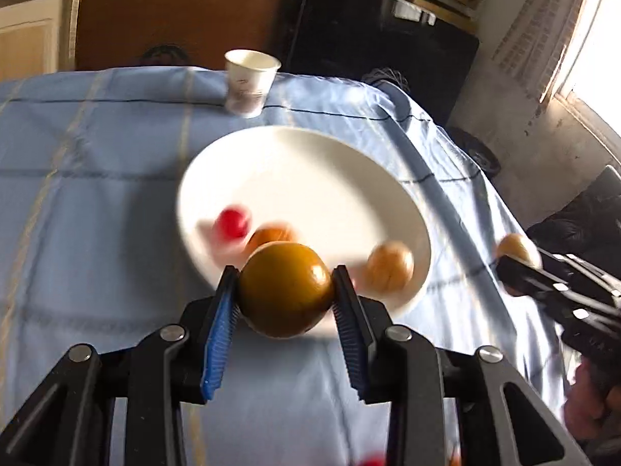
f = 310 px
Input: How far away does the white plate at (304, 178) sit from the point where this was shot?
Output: 36.6cm
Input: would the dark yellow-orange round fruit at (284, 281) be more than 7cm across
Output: no
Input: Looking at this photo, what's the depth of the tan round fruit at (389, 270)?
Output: 26.1cm
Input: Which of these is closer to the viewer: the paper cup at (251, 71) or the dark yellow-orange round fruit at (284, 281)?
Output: the dark yellow-orange round fruit
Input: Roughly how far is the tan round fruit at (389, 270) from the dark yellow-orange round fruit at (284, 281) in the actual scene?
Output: 18.3cm
